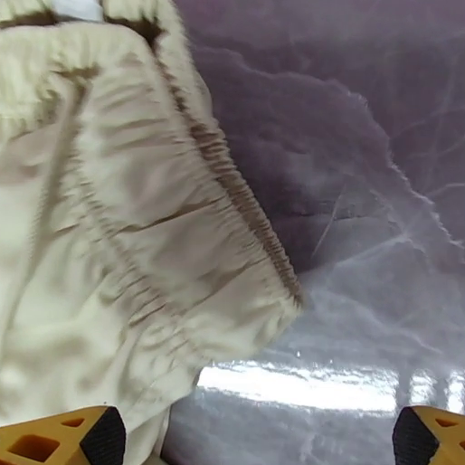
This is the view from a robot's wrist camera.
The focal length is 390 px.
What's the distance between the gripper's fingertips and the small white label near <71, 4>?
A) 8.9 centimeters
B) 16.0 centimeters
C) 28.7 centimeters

B

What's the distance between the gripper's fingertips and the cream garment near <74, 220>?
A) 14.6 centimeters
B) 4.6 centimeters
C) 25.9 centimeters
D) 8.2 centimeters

D

